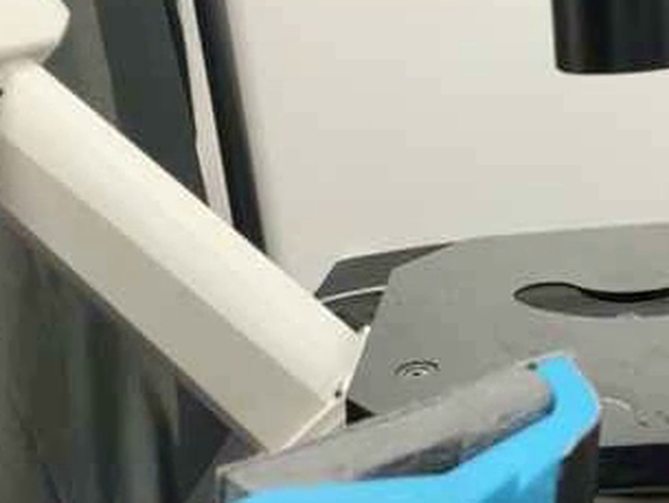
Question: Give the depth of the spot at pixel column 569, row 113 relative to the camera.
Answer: ~113.5cm

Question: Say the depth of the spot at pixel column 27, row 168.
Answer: ~37.9cm

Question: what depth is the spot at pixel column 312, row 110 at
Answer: ~119.8cm

